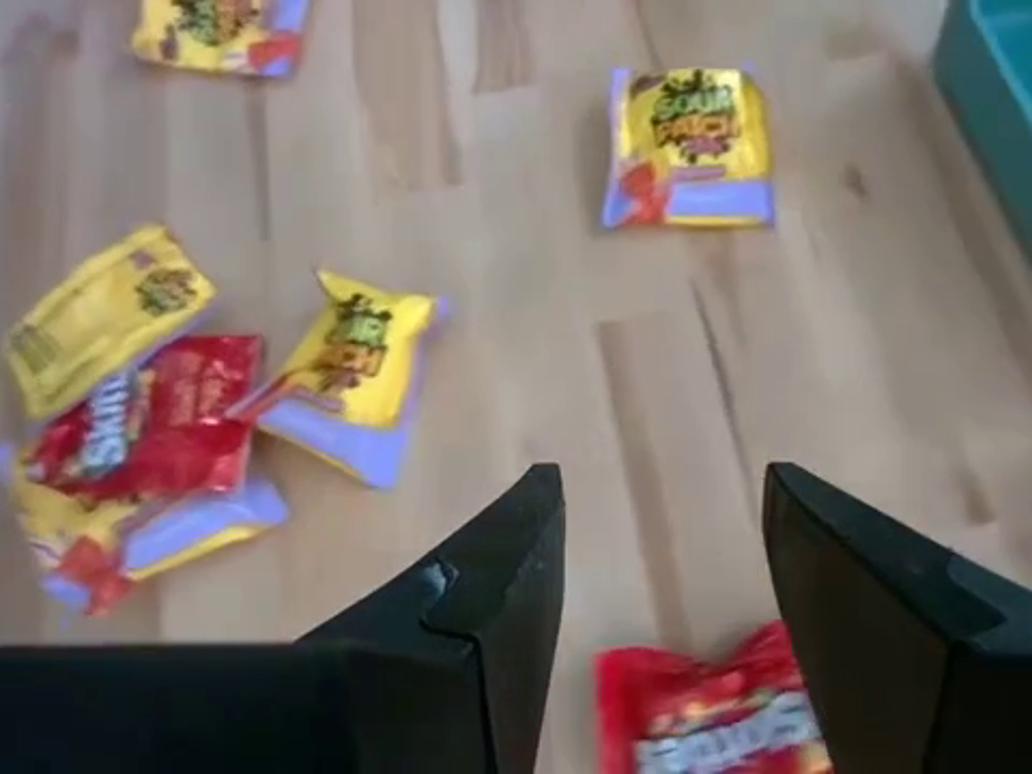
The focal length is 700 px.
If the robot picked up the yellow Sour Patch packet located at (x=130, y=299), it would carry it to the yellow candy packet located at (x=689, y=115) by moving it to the right in the frame.
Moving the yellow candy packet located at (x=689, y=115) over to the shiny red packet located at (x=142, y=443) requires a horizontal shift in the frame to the left.
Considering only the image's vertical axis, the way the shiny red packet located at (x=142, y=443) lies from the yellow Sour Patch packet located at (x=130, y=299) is down.
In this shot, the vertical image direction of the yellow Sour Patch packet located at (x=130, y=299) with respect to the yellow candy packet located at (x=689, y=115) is down.
